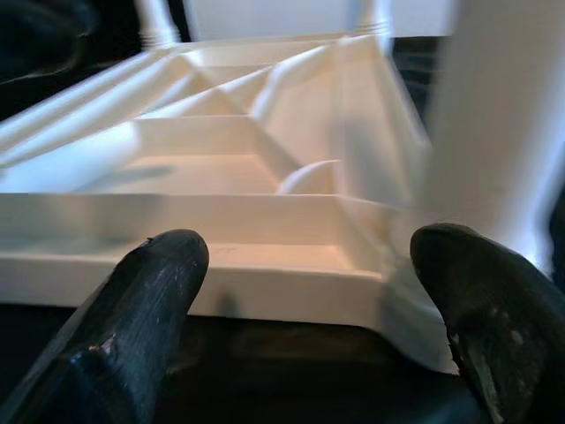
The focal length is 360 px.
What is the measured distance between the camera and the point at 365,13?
1.237 ft

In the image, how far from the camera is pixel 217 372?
0.150m

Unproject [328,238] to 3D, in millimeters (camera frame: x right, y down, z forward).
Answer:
(22, 14, 169)

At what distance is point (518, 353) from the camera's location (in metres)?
0.062

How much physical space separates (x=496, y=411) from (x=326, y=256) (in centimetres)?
10.8

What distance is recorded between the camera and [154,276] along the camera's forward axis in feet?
0.230

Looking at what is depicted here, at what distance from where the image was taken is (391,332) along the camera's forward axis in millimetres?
144

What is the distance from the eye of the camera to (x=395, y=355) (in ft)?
0.485

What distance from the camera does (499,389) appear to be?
64 millimetres

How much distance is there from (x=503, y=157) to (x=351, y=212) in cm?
7.0

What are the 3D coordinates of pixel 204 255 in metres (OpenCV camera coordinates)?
(-0.022, 0.013, 0.100)

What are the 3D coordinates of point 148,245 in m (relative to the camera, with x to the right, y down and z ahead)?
(-0.032, 0.009, 0.083)

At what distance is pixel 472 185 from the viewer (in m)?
0.107

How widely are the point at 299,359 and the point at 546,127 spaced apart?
0.398ft

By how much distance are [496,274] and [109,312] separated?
0.240 ft

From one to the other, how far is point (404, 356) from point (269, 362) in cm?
5.6

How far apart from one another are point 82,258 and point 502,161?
158 mm

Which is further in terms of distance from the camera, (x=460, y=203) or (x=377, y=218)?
(x=377, y=218)

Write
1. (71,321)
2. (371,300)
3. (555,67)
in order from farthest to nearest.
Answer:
1. (371,300)
2. (555,67)
3. (71,321)

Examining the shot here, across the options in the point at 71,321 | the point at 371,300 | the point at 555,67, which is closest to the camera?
the point at 71,321

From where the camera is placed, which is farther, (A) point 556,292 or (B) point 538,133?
(B) point 538,133

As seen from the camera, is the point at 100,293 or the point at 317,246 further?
the point at 317,246

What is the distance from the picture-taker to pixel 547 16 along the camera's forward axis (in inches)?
3.18
